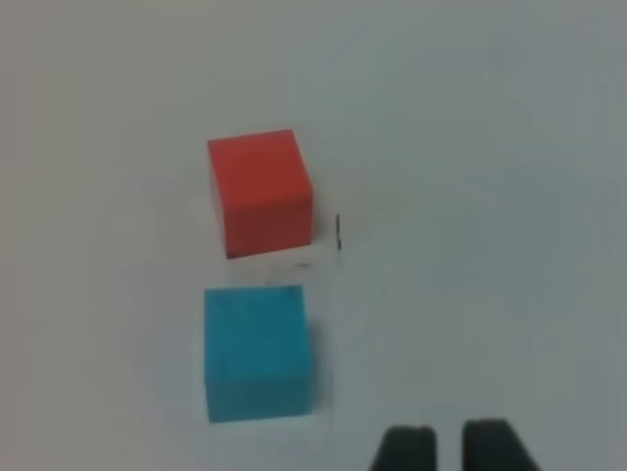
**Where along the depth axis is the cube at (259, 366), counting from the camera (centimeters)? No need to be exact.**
36 cm

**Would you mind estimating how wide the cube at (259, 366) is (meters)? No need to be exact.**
0.04 m

